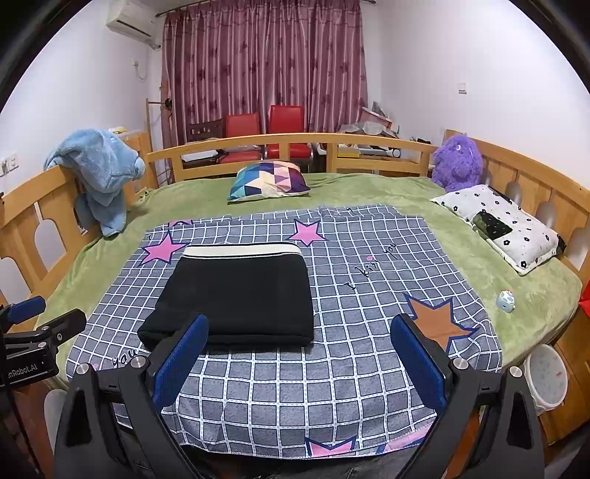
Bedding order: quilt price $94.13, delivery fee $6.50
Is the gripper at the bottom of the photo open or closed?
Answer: It is open
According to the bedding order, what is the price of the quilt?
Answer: The quilt is priced at $94.13.
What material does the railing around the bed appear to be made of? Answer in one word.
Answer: Wood
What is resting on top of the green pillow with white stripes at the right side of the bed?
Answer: The pillow at the right side of the bed is not green with white stripes; it is white with black spots, and a dark item rests on it.
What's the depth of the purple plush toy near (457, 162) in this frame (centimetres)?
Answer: 101.0 cm
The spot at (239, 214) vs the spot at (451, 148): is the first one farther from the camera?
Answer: no
